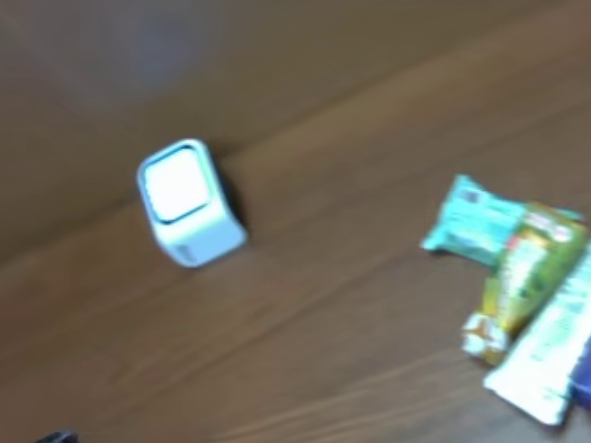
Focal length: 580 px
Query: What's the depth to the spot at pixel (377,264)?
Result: 23.5 inches
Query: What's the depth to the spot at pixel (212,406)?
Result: 23.7 inches
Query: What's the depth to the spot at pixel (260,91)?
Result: 29.4 inches
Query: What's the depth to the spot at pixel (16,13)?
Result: 25.2 inches
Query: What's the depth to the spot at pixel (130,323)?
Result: 28.3 inches
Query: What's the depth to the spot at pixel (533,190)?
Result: 22.0 inches
